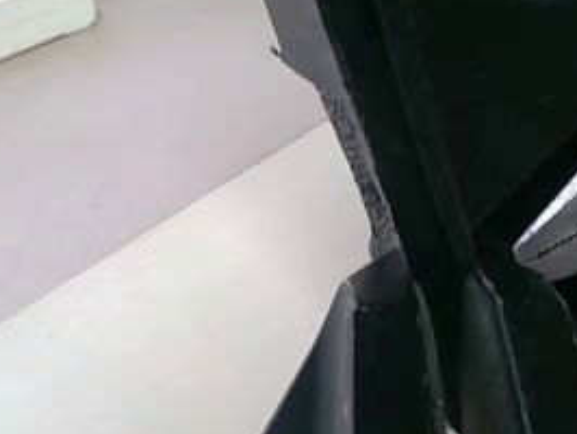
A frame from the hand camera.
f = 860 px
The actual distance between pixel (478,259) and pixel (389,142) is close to 1.8 cm.
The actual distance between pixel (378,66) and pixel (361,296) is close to 2.2 cm.
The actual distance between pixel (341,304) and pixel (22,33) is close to 39.7 cm.
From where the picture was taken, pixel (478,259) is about 9.1 cm away.
